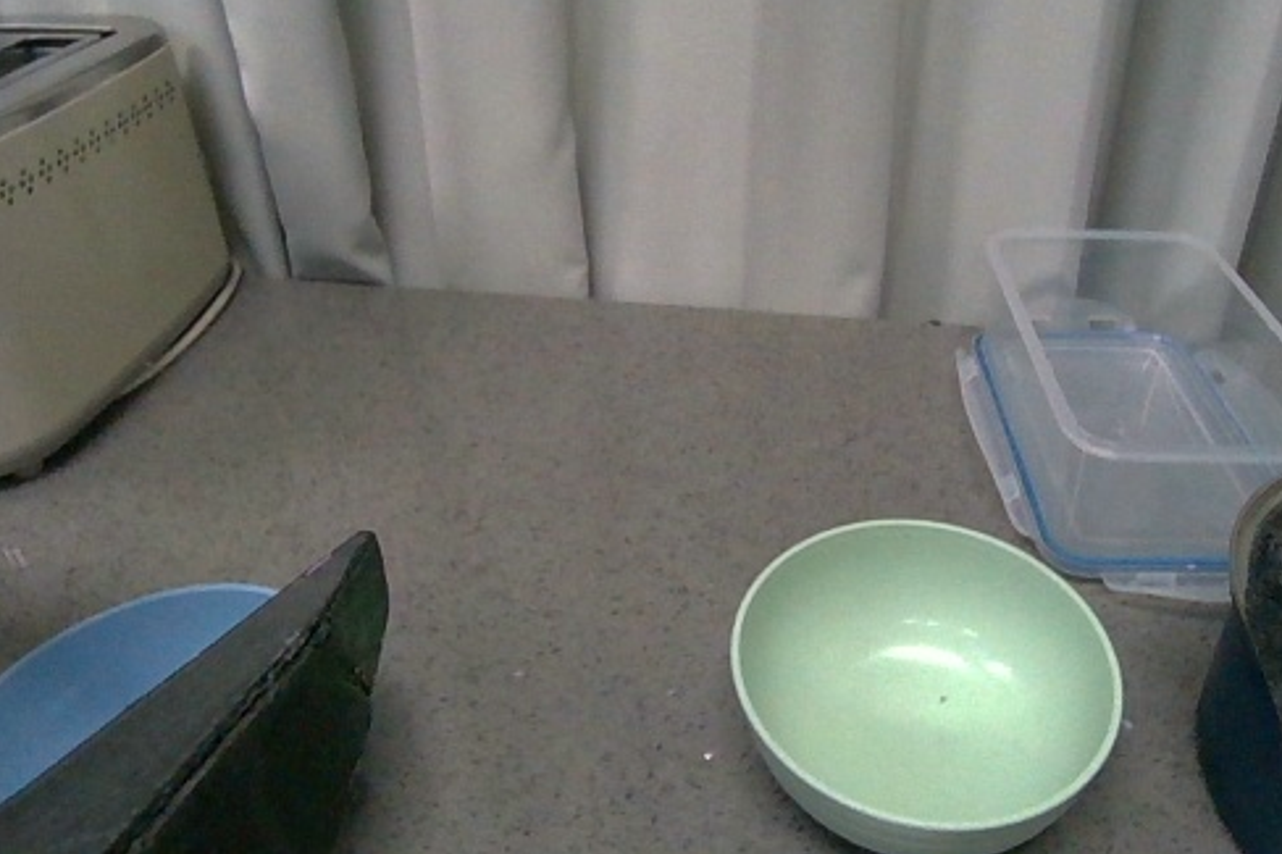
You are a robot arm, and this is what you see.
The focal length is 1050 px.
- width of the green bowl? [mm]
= 134
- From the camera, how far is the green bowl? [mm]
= 416
